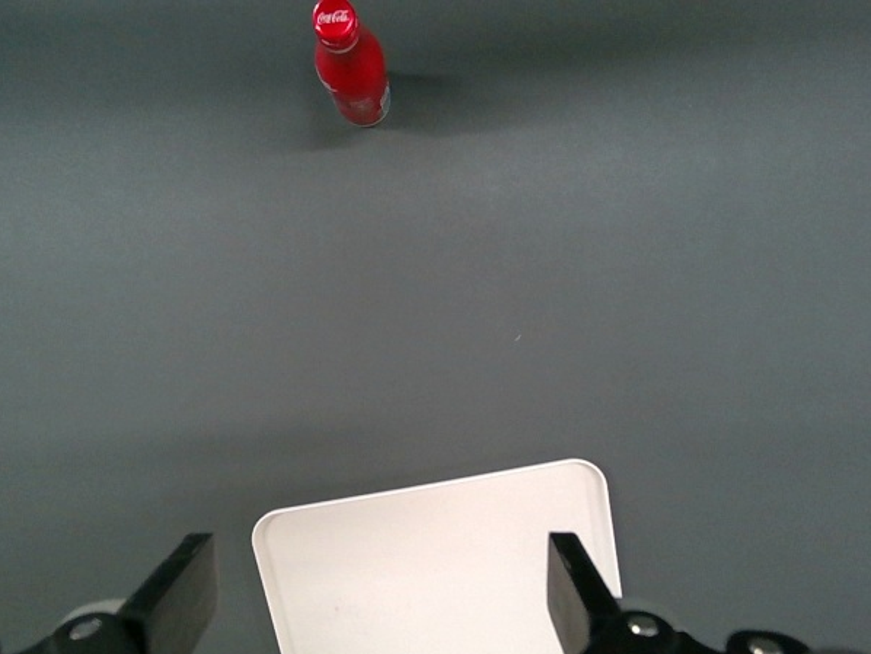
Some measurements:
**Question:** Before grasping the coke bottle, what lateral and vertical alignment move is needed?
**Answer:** 35 millimetres to the left, 229 millimetres up.

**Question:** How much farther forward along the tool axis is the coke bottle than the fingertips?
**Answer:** 264 millimetres.

